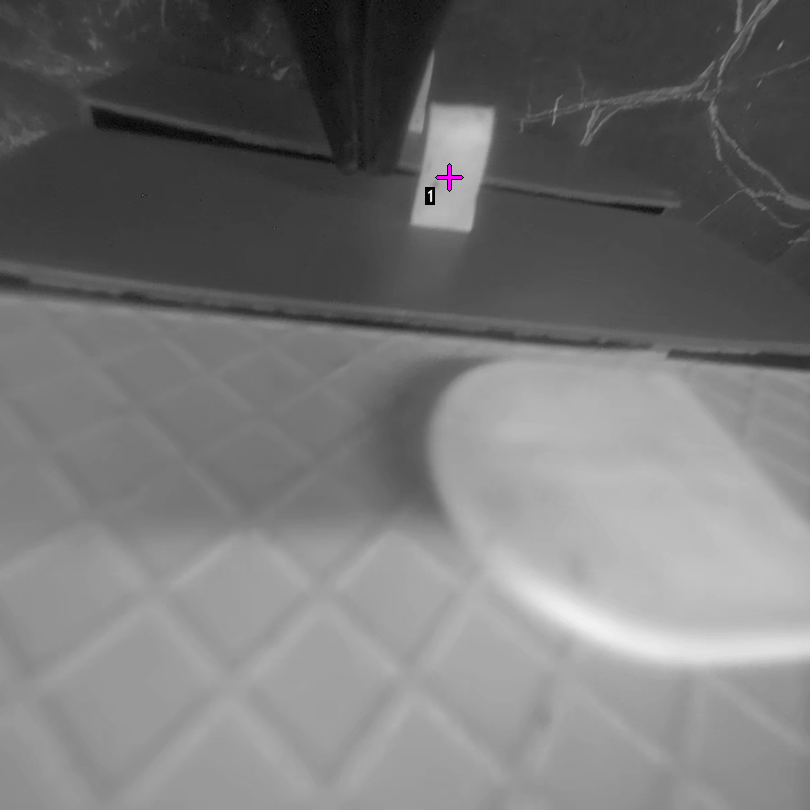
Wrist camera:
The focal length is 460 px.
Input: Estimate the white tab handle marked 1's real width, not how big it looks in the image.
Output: 1.3 centimeters.
